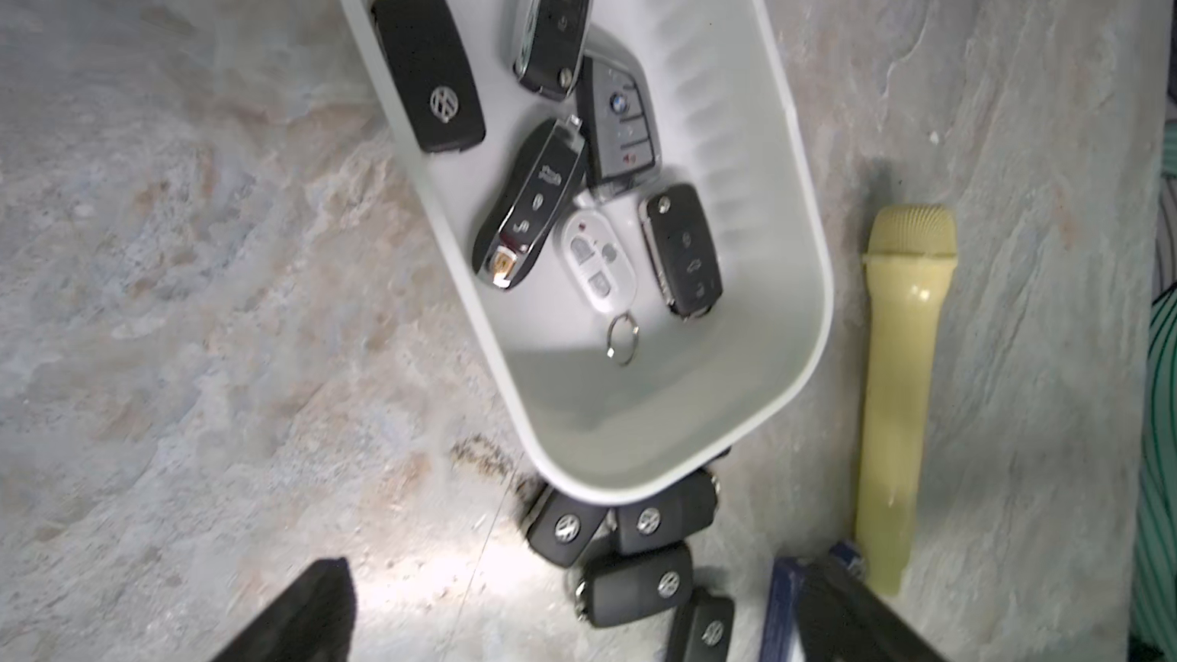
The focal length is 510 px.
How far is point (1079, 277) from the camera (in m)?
0.436
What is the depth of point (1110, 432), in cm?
47.0
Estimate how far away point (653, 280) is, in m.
0.277
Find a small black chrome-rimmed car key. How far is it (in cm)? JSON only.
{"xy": [546, 178], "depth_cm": 23.1}
